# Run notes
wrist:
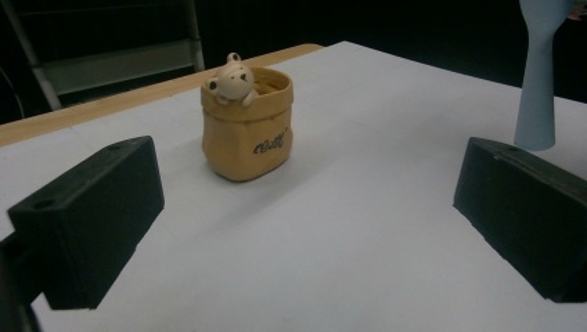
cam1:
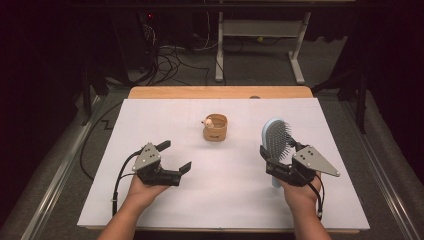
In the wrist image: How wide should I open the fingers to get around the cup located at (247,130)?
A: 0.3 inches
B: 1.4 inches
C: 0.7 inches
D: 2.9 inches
D
